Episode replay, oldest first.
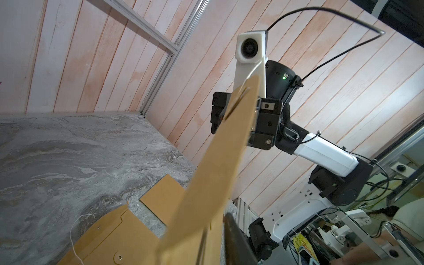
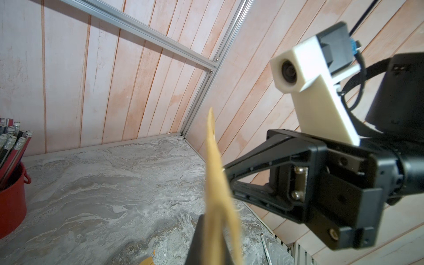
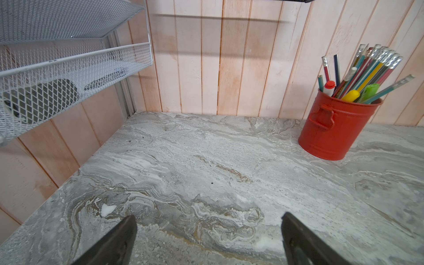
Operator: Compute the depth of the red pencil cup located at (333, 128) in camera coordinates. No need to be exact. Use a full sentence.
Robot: The camera's distance to the red pencil cup located at (333, 128) comes out to 27 cm.
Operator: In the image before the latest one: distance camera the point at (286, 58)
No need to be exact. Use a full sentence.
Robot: The depth of the point at (286, 58) is 12 cm.
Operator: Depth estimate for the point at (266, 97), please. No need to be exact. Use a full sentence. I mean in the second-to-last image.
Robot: From where the picture was taken, the point at (266, 97) is about 63 cm away.
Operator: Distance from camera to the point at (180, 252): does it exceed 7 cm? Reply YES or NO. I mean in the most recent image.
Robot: YES.
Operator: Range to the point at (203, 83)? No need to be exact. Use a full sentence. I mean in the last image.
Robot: Measured from the camera, the point at (203, 83) is 42 cm away.
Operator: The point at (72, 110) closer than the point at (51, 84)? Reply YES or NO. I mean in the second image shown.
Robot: NO.
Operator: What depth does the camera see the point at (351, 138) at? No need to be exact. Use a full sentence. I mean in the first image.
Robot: The point at (351, 138) has a depth from the camera of 65 cm.
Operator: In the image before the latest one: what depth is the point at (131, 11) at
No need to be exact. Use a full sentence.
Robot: The point at (131, 11) sits 38 cm from the camera.
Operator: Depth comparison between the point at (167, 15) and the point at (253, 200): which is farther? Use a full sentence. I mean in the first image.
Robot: Depth comparison of the point at (167, 15) and the point at (253, 200): the farther is the point at (253, 200).
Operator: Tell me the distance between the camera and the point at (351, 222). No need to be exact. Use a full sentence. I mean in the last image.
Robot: The point at (351, 222) has a depth from the camera of 21 cm.
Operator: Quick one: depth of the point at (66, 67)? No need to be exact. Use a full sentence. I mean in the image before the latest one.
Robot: The z-distance from the camera to the point at (66, 67) is 36 cm.
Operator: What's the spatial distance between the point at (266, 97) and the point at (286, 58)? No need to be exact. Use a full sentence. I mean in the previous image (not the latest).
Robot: A straight line from the point at (266, 97) to the point at (286, 58) would be 56 cm long.
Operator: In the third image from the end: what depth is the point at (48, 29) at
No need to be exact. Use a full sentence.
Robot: The depth at the point at (48, 29) is 37 cm.
